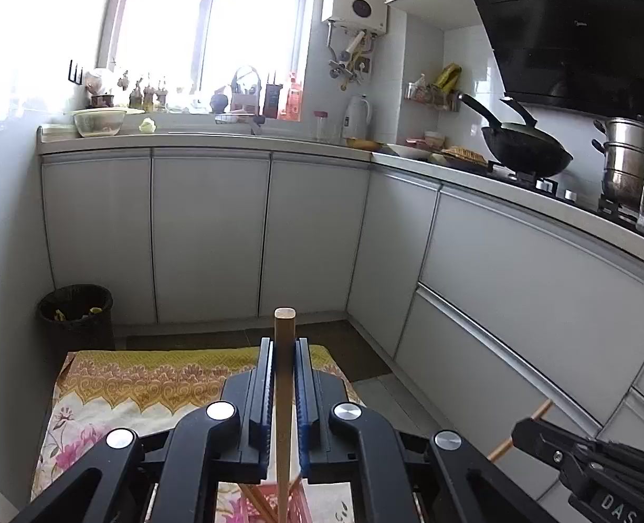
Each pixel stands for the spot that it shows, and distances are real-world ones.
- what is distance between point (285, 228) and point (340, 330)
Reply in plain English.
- Taking depth into account, point (285, 228) and point (340, 330) are 54.0 centimeters apart.
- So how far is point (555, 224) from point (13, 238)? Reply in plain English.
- Taking depth into account, point (555, 224) and point (13, 238) are 133.5 centimeters apart.
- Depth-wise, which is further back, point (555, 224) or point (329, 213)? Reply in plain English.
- Of point (555, 224) and point (329, 213), the one sitting further away is point (329, 213).
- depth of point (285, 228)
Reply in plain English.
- The photo places point (285, 228) at a depth of 117.7 centimeters.
